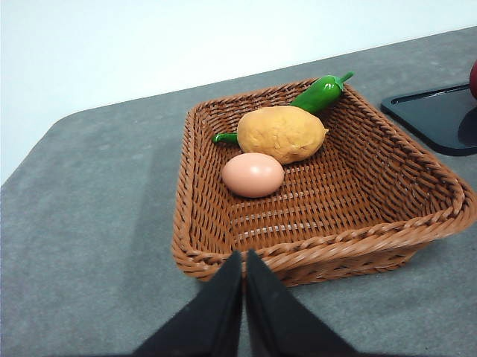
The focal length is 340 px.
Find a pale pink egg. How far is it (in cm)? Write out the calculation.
Location: (253, 174)
Opposite edges: (222, 171), (282, 179)
Apparent size = √((282 − 222)² + (179 − 171)²) = 61 px
Actual size ≈ 5.8 cm
Depth = focal length × actual size ÷ apparent size = 340 × 5.8 ÷ 61 = 32.3 cm
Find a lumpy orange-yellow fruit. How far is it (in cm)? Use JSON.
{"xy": [282, 134], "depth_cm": 33.9}
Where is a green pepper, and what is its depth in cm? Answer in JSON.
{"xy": [320, 93], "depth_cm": 38.6}
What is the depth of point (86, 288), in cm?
28.4
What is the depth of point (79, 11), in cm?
60.6
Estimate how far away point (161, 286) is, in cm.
27.3
